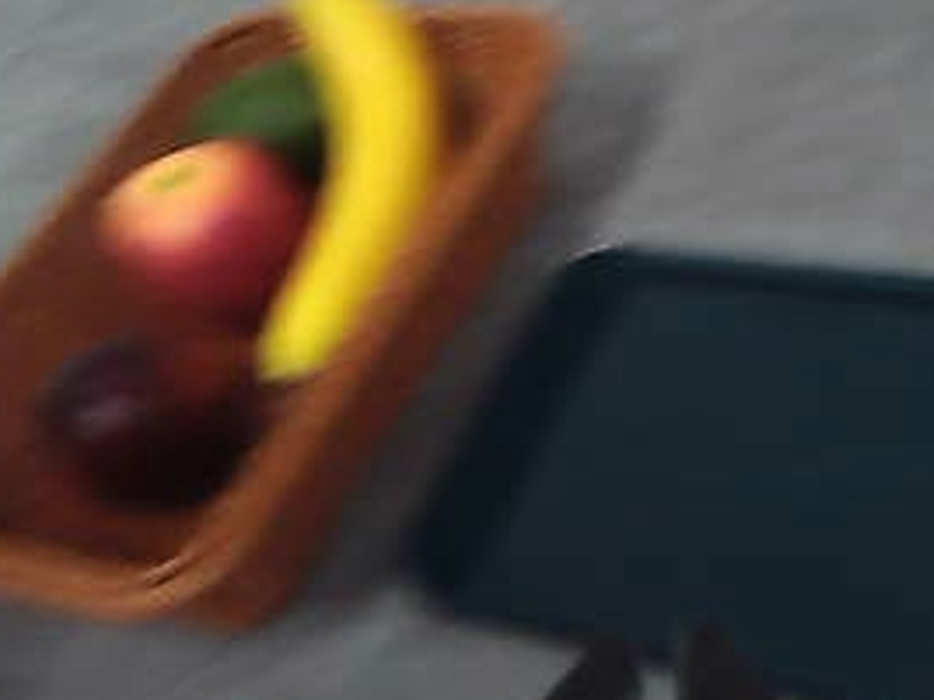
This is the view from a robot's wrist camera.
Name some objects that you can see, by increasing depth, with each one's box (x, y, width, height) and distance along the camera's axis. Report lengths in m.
1. dark purple fruit: [38, 336, 217, 172], 0.548 m
2. red apple: [98, 140, 210, 182], 0.595 m
3. green avocado: [189, 56, 136, 126], 0.644 m

